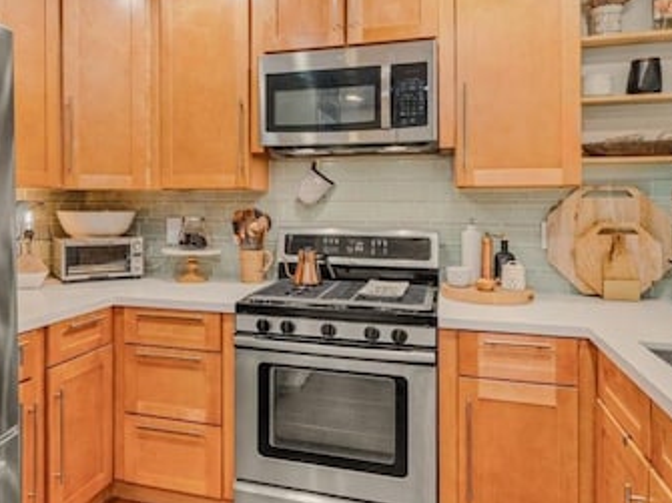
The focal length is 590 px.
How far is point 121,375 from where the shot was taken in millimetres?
2448

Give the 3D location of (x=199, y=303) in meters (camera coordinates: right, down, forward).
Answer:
(-0.56, 0.21, 2.35)

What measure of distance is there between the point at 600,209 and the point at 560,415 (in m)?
0.96

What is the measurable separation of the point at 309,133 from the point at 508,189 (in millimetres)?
887

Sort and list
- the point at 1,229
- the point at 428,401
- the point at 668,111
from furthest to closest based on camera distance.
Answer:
1. the point at 668,111
2. the point at 428,401
3. the point at 1,229

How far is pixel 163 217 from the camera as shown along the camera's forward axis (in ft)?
10.0

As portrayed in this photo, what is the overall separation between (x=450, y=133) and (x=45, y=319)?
5.65 ft

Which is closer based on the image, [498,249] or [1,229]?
[1,229]

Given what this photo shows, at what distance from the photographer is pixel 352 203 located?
9.34 feet

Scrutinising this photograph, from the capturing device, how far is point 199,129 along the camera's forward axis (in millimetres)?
2704

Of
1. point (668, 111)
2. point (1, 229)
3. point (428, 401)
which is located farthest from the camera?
point (668, 111)

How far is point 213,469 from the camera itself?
239cm

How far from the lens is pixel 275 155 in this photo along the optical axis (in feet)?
9.10

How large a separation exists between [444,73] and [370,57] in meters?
0.31

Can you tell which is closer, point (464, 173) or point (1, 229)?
point (1, 229)

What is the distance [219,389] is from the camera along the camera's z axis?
236 cm

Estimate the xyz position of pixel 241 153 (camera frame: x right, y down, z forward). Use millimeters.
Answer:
(-440, -452, 2676)

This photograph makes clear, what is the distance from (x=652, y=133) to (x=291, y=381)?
5.84 ft

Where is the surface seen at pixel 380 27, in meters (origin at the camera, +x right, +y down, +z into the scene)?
(0.18, -0.95, 2.50)

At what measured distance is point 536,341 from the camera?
2.10 meters

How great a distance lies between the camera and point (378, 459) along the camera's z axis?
87.1 inches

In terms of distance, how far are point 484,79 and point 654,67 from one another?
67cm

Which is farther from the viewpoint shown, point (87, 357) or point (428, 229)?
point (428, 229)
